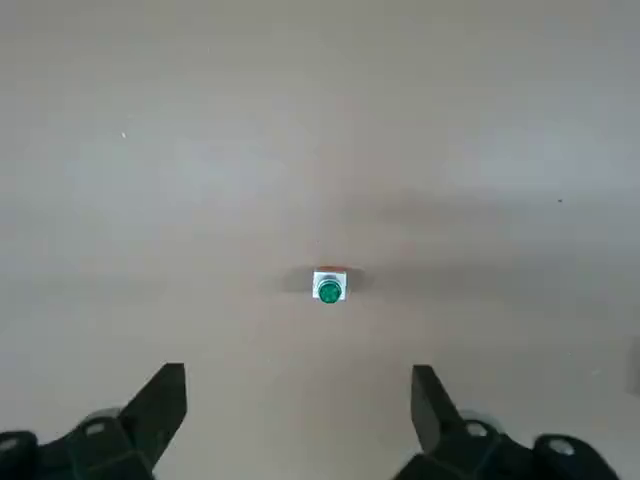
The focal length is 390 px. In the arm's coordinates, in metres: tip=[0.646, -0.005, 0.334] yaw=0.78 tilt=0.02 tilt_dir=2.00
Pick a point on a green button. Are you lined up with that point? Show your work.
Green button: pixel (330, 290)
Spot straight below the gripper: (318, 256)
Error right in the picture: about 0.015 m
Error up in the picture: about -0.029 m
Picture right, in the arm's axes = (cos(yaw), sin(yaw)) = (cos(0.78), sin(0.78)) = (0.711, 0.703)
Picture up, in the arm's axes = (-sin(yaw), cos(yaw)) = (-0.703, 0.711)
Move = error right * picture right + error up * picture up = 0.015 * (0.711, 0.703) + (-0.029) * (-0.703, 0.711) = (0.031, -0.010) m
Target = tip + move = (0.646, -0.005) + (0.031, -0.010) = (0.677, -0.015) m
Distance to move = sqrt(0.031^2 + (-0.010)^2) = 0.033 m
Lined up (within 0.02 m)? 0.033 >= 0.02, so no
